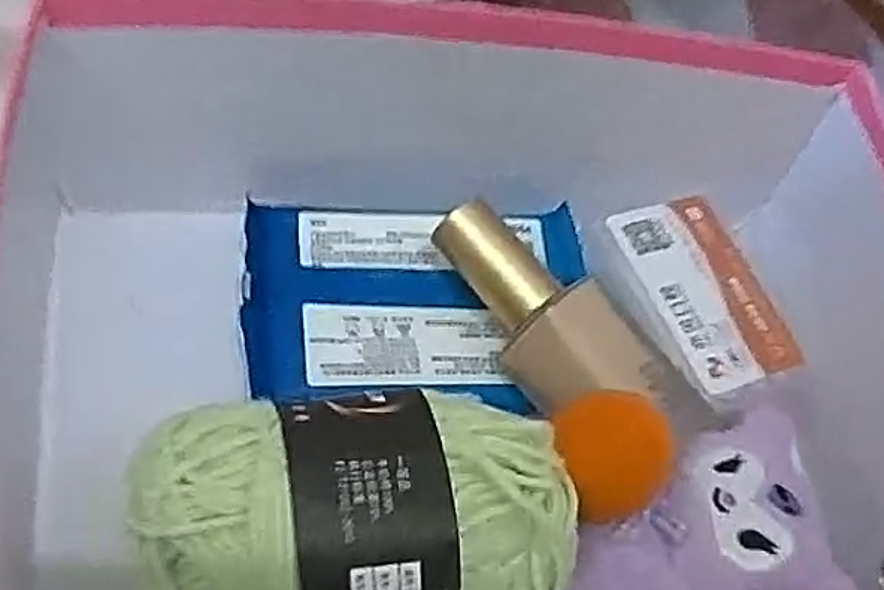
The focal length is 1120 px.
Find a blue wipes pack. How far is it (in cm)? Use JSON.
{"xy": [353, 305], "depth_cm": 37.5}
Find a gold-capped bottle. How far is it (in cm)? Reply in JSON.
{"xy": [539, 320], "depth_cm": 35.8}
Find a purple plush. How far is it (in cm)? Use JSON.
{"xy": [733, 536], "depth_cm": 34.6}
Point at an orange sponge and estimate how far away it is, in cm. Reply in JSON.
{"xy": [614, 439], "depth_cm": 32.8}
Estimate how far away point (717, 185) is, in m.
0.425
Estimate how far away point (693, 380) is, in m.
0.382
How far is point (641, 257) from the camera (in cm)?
39.9
